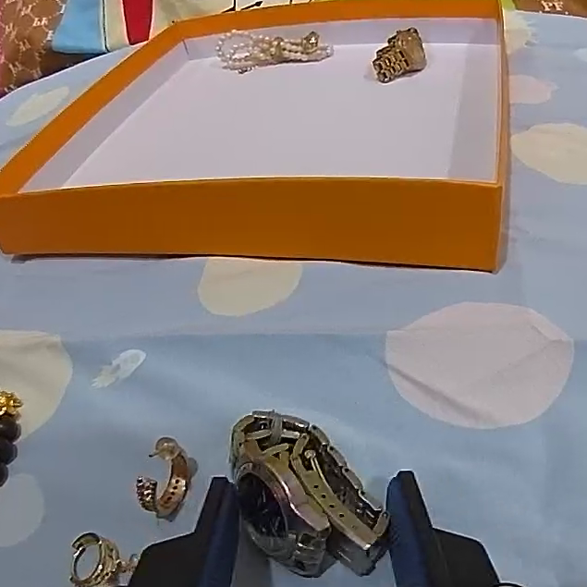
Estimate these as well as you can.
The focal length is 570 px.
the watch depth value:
115 mm
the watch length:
41 mm
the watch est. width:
27 mm
